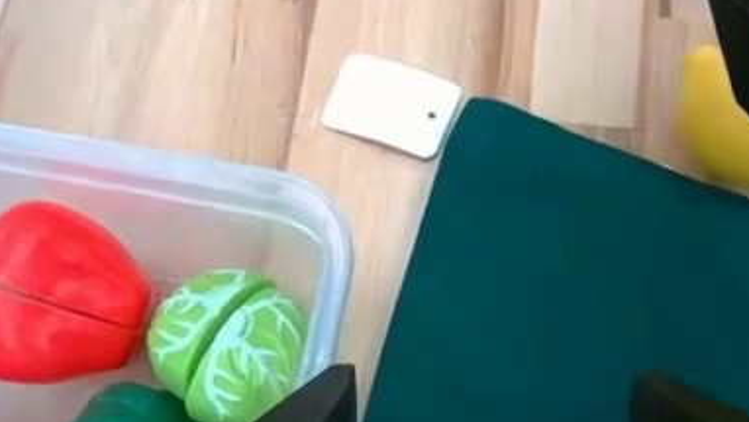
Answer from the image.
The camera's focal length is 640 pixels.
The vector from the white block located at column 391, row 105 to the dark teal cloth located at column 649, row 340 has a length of 135 millimeters.
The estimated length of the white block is 53 millimeters.
